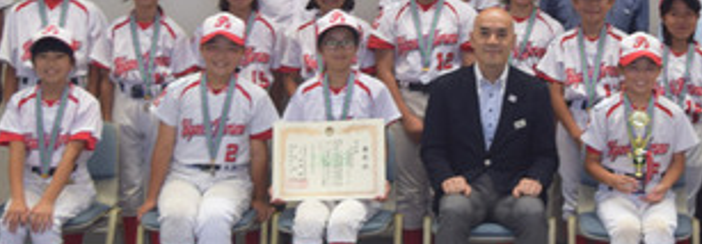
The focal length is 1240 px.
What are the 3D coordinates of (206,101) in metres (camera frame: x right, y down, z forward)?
(-0.60, -0.09, 5.43)

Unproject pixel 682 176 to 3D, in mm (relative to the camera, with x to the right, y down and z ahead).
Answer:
(1410, 236, 5191)

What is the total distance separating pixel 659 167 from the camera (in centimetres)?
512

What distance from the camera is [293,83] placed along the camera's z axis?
19.7 ft

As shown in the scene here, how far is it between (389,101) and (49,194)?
1.46 meters

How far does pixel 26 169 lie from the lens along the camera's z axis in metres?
5.59

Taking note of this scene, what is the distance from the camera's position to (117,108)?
19.9 ft

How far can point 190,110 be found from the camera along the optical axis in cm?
544

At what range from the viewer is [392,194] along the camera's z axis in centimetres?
542

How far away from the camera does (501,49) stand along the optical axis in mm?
5093

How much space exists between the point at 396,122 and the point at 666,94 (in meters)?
1.21

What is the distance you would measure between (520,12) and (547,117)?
30.7 inches

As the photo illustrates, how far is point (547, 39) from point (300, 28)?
3.81 ft

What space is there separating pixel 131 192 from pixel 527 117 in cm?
195

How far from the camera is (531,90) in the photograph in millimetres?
5175

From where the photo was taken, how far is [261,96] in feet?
18.0

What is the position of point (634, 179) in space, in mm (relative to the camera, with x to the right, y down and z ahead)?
(1180, 240, 5104)

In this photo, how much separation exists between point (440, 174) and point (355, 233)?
0.42m
